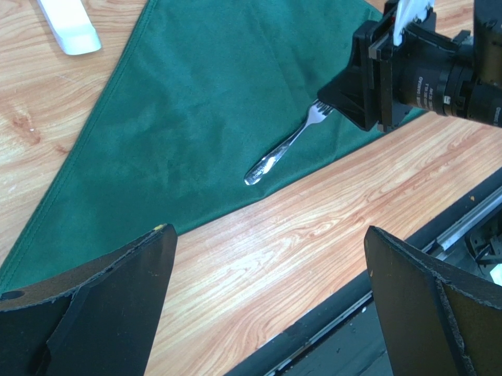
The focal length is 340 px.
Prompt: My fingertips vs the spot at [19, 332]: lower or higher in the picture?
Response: The fingertips are higher in the picture.

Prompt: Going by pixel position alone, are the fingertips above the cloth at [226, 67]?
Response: No.

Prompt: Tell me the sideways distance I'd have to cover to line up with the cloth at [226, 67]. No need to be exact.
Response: Roughly 0.05 meters to the left.

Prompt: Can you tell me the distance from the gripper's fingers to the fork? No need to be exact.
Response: 0.27 meters from the fingertips.

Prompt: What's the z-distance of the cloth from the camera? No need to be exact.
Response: 0.36 meters.

